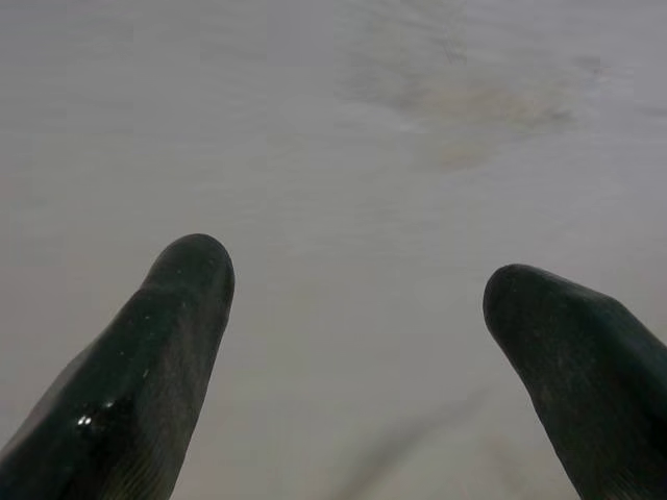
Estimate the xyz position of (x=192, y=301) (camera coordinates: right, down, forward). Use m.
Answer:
(-0.025, 0.010, 0.075)

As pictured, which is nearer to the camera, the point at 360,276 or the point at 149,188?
the point at 149,188

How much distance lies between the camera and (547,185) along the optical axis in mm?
221

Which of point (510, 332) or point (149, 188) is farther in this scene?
point (149, 188)

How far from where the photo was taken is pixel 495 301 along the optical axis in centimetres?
10.0

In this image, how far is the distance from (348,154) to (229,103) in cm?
5.5

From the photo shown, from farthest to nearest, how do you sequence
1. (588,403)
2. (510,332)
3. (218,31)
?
(218,31)
(510,332)
(588,403)

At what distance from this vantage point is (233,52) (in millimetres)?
155

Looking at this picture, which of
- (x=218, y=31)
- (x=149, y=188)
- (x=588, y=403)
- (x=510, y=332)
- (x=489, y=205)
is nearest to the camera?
(x=588, y=403)

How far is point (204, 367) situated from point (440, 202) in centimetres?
16.1

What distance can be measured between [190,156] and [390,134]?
86 mm

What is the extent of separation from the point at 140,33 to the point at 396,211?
0.434 ft

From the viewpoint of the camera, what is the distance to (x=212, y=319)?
0.285 feet

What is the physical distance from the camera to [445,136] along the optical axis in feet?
0.636

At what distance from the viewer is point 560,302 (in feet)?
0.256

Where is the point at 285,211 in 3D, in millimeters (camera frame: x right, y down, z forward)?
(-24, -17, 203)

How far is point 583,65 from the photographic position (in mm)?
182

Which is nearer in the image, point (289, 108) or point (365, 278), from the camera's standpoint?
point (289, 108)

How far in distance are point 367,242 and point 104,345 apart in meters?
0.171

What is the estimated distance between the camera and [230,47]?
0.154 meters

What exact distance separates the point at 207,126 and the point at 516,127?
13.8 cm

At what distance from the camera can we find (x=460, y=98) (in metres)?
0.183

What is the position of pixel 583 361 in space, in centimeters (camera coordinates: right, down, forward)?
(4.1, 1.9, 7.0)
